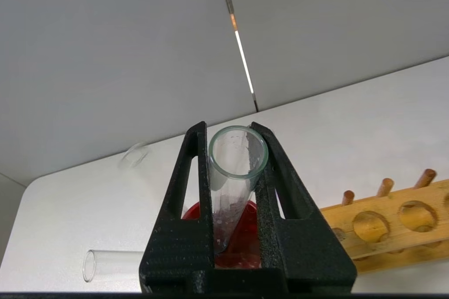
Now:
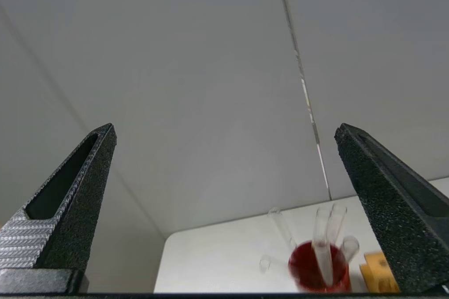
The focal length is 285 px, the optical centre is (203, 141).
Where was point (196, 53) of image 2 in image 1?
out of view
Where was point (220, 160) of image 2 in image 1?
[57, 58]
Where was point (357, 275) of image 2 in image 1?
hidden
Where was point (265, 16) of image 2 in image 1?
out of view
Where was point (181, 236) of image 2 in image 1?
[43, 183]
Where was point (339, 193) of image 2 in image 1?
[269, 102]
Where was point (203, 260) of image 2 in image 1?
[71, 218]
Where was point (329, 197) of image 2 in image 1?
[255, 108]
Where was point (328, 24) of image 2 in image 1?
out of view
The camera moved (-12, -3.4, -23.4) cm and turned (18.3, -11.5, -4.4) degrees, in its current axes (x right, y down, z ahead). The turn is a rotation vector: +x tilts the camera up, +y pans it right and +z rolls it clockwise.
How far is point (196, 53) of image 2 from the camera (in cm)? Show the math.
Same point in image 1: out of view, so can't triangulate
Depth by eye ≈ 44.6 cm
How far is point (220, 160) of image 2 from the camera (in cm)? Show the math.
Same point in image 1: (57, 58)
Lens distortion: small
Without the rotation = (57, 58) rotated by (-18.3, 11.5, 4.4) degrees = (131, 146)
Parallax in x = 131 - 220 = -89 px
Pixels from centre = 131 - 203 = -72 px
Depth = (focal length × move right - pixels from centre × move ahead) / parallax = (285 × (-12) - (-72) × (-23.4)) / (-89) = (-3420 - 1684.8) / (-89) = -5104.8 / (-89) = 57.4 cm
